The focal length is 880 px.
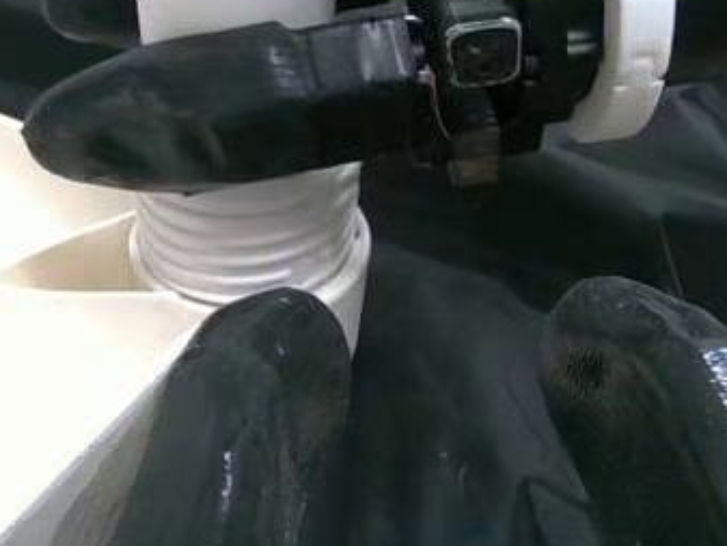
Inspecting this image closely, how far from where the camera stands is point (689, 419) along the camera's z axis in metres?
0.07

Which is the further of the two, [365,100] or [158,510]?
[365,100]

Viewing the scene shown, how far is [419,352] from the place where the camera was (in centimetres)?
22.8

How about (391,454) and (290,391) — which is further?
(391,454)

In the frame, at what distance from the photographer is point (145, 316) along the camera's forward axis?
7.16 inches

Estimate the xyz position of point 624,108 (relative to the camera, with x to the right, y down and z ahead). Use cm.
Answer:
(4.6, -2.8, 15.1)

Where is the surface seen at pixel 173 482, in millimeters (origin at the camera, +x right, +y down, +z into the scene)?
(-13, 15, 61)

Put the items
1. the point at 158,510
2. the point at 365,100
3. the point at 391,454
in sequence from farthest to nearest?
the point at 391,454 > the point at 365,100 > the point at 158,510

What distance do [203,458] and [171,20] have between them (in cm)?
11.1

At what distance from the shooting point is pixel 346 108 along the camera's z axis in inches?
5.51

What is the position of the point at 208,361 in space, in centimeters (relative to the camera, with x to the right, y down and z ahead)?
(-1.3, 0.8, 7.5)

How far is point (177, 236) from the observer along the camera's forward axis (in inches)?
6.92

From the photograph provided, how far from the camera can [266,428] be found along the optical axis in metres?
0.07

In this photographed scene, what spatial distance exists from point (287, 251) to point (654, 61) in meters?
0.08

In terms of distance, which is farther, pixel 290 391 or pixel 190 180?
pixel 190 180

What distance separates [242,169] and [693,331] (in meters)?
0.09

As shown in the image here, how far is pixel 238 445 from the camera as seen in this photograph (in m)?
0.07

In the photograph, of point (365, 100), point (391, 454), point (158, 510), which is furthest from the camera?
point (391, 454)

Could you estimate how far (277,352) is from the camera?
0.08m

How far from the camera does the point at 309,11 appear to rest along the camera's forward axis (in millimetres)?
158

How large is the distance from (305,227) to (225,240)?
16mm

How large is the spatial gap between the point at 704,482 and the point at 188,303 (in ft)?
0.45

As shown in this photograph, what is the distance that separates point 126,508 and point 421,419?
0.510 feet
